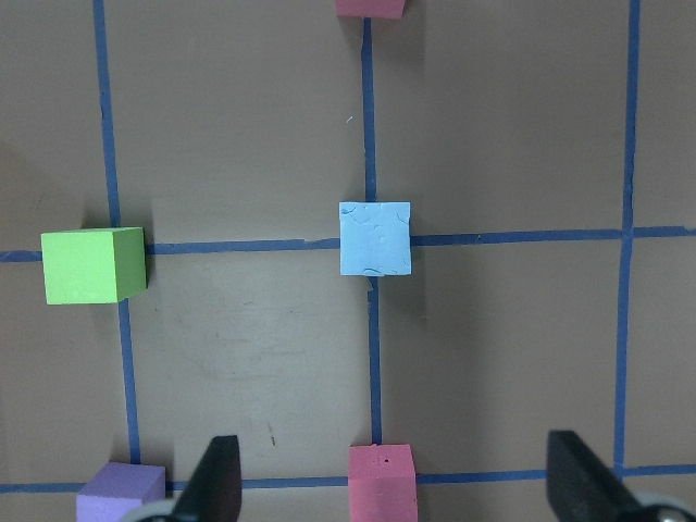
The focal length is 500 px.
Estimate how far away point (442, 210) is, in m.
0.47
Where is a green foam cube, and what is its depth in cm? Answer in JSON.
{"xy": [94, 263], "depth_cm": 41.0}
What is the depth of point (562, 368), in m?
0.49
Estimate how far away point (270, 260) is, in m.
0.47
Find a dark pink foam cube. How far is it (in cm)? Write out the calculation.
Pixel: (384, 479)
Endpoints: (348, 482), (415, 482)
Span in pixels = 415 - 348 = 67 px
Actual span ≈ 5.9 cm
Distance = focal length * actual span / span in pixels = 500 * 5.9 / 67 = 44.0 cm
